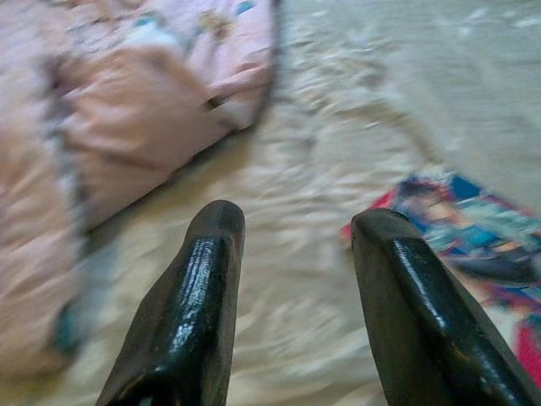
> Pixel (421, 270) closer than pixel (498, 78)? True or false?
true
> What's the camera's distance to pixel (271, 380) (cm)?
24.5
> What's the depth to pixel (453, 71) (cm)?
52.4
> Tell me the distance from the viewpoint to pixel (259, 212). (in cm)
34.2
